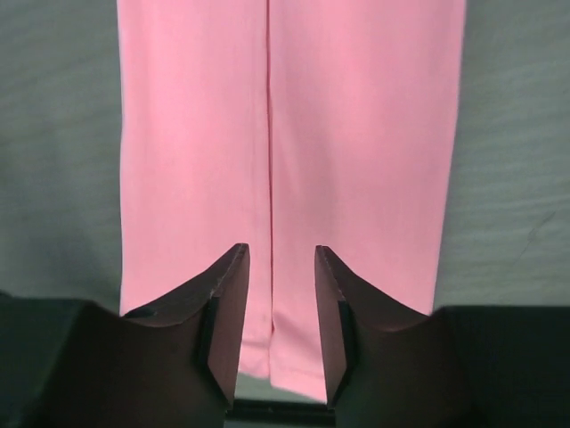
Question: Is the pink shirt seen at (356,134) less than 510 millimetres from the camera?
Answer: yep

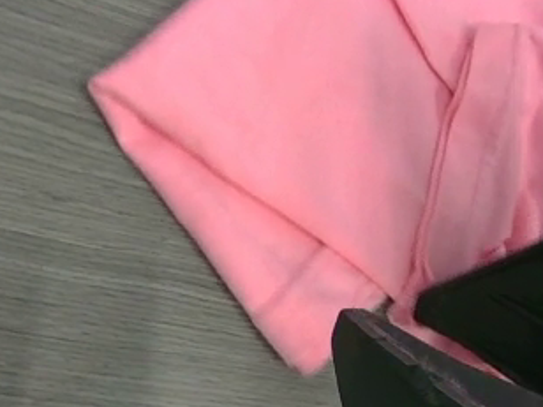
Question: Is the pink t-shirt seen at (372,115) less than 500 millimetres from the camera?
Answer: yep

